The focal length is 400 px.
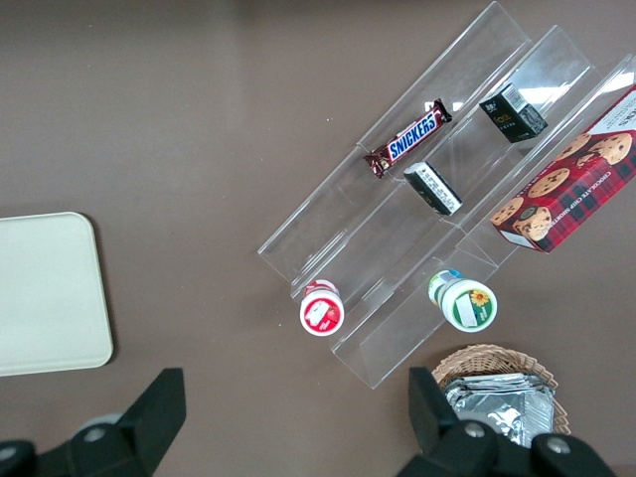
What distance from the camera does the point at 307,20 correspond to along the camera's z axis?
23.01 inches

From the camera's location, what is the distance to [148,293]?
2.068 ft

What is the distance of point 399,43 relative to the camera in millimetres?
591

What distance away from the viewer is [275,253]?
0.623 meters

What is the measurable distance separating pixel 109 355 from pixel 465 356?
0.566 m

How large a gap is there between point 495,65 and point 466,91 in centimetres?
5.4

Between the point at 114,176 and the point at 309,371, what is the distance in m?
0.434

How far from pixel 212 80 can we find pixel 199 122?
0.065 m

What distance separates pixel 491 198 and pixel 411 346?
0.229 metres

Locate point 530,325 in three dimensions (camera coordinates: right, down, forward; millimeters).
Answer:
(335, 146, 645)

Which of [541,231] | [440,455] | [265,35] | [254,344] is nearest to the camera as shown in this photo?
[440,455]

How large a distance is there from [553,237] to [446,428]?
33.8 cm

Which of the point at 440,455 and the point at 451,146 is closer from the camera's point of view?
the point at 440,455

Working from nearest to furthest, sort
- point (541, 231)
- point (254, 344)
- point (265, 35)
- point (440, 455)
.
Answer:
1. point (440, 455)
2. point (541, 231)
3. point (265, 35)
4. point (254, 344)

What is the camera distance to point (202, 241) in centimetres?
62.2

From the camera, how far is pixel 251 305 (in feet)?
2.076

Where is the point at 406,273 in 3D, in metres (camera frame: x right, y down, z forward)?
(0.129, 0.059, 0.613)

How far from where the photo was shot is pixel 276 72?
1.945ft

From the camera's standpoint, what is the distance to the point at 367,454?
2.189ft

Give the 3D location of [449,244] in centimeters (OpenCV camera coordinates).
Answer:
(16.3, 1.2, 51.3)

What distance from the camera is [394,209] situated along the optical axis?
2.021ft

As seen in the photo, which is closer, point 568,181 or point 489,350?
point 568,181
